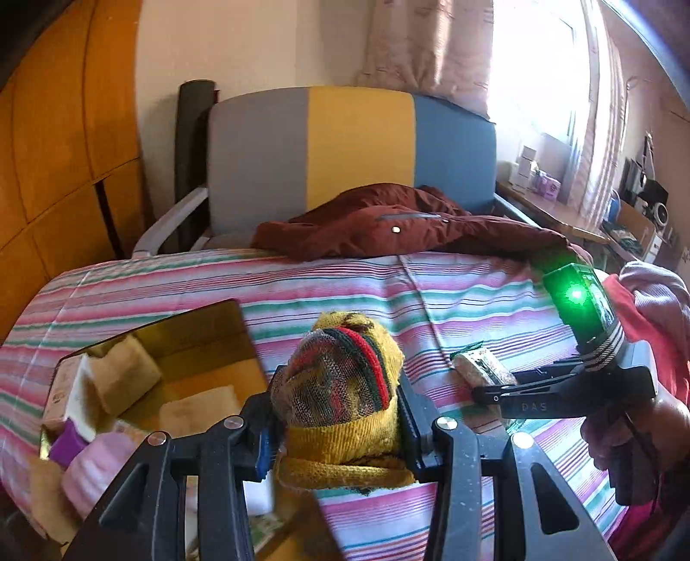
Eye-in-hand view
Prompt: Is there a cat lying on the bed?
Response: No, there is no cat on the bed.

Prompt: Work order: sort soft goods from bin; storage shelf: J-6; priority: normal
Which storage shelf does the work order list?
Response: Shelf J-6

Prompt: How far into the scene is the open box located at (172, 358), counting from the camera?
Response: 0.260 meters

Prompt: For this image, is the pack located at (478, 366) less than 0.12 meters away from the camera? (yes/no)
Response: no

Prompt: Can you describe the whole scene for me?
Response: This is a bedroom with a striped bed cover and a headboard in grey, yellow and blue panels, with a reddish-brown jacket lying near it. A gold-coloured bin of mixed items sits at the lower left, and a black gripper in front grasps something knitted. On the right, a hand holds another black device with a glowing green light, near a bright window and a desk.

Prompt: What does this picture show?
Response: A black gripper holds a yellow knitted item with a multicoloured patch above a striped bed, beside a bin of assorted things.

